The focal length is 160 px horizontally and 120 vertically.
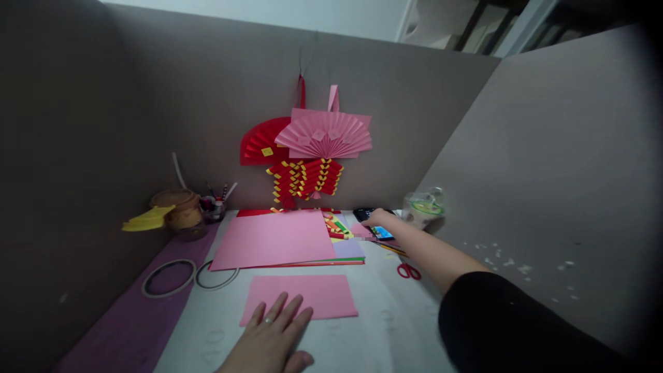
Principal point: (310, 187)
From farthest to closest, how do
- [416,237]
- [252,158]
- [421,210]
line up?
[421,210]
[252,158]
[416,237]

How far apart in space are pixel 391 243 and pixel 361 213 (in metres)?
0.159

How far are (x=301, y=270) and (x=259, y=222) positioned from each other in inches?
8.41

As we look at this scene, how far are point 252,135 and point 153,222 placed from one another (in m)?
0.292

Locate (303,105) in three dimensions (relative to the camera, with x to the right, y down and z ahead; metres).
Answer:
(-0.015, -0.243, 0.365)

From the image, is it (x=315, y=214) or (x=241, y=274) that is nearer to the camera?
(x=241, y=274)

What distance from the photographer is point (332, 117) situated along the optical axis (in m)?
0.390

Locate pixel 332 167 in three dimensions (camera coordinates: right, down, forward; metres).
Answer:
(0.065, -0.075, 0.471)

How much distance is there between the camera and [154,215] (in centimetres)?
29.8

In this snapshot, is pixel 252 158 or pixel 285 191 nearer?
pixel 252 158

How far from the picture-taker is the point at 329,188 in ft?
1.692

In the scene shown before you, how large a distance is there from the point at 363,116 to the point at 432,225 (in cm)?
49.4

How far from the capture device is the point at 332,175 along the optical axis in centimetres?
48.8

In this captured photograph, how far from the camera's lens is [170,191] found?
391 millimetres

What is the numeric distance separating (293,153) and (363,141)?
7.89 inches

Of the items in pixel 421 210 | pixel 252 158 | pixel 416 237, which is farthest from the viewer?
pixel 421 210

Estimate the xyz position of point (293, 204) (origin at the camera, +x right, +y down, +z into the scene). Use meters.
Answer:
(-0.060, 0.083, 0.567)

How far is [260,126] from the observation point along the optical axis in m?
0.367

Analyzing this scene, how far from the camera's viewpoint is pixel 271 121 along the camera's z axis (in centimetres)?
36.6

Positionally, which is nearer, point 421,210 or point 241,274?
point 241,274

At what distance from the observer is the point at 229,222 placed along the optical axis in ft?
1.696

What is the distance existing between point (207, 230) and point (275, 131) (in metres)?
0.429

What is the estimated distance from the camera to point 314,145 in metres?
0.415
